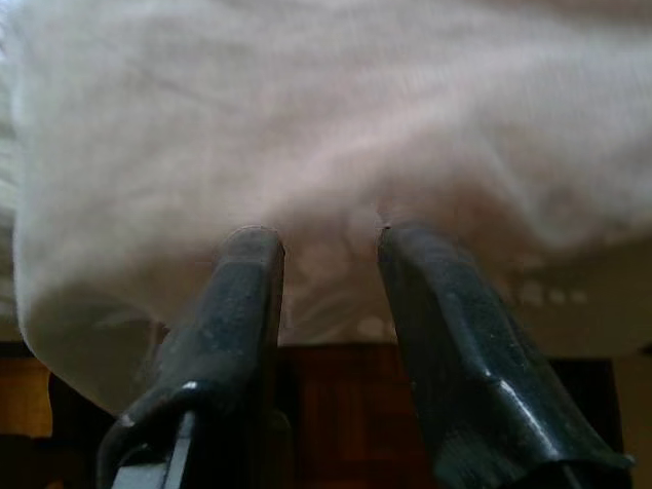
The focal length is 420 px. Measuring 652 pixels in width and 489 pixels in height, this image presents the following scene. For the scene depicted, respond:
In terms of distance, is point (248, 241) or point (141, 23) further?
point (141, 23)

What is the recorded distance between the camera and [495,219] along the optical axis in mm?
114

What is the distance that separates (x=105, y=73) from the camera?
11.8cm

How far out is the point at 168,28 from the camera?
0.370ft

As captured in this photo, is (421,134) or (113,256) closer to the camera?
(421,134)

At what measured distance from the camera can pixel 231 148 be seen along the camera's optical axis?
0.372ft

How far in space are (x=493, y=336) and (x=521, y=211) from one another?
6.7cm

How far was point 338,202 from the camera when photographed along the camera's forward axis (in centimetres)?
10.8

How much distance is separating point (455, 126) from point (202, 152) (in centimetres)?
6.8

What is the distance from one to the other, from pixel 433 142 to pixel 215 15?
0.07 meters

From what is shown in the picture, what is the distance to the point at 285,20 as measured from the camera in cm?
10.9

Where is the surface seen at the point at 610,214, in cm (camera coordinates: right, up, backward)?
(7.1, 0.8, -10.2)

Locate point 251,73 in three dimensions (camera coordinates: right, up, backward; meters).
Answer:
(-0.021, 0.047, -0.112)

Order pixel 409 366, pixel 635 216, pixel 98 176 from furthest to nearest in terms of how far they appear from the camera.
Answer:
pixel 98 176 → pixel 635 216 → pixel 409 366

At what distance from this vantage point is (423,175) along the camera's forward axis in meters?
0.11

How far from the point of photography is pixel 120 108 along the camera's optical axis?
0.12 metres

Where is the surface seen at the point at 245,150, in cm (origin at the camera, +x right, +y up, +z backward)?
(-2.2, 2.6, -11.3)

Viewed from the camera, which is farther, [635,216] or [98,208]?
[98,208]

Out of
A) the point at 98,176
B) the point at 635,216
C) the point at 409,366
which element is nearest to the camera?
the point at 409,366

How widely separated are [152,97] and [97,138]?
20 millimetres

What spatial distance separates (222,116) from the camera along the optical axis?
4.49 inches
